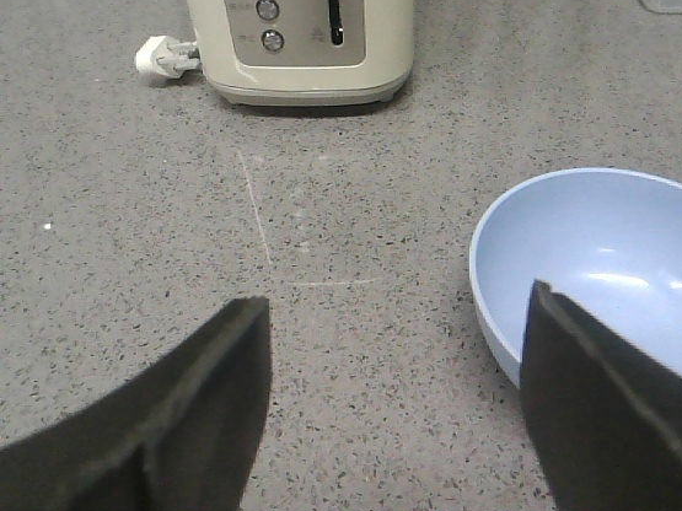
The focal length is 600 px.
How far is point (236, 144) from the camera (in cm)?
40.2
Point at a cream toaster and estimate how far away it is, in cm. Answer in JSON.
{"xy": [301, 9], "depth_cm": 36.2}
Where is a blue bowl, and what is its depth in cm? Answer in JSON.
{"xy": [670, 267], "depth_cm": 29.6}
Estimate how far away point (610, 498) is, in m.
0.083
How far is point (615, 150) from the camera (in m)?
0.395
